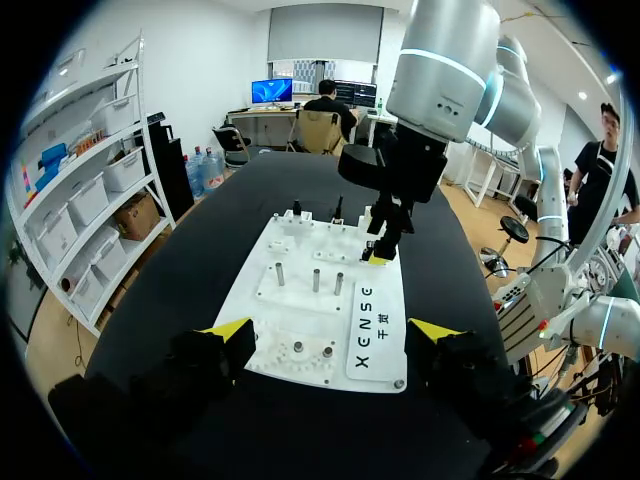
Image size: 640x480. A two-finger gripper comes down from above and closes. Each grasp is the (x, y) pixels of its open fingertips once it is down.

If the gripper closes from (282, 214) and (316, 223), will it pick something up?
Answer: Yes

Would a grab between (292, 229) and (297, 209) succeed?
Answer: Yes

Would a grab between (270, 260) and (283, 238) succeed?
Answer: Yes

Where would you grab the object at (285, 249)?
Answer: [[274, 261], [280, 238]]

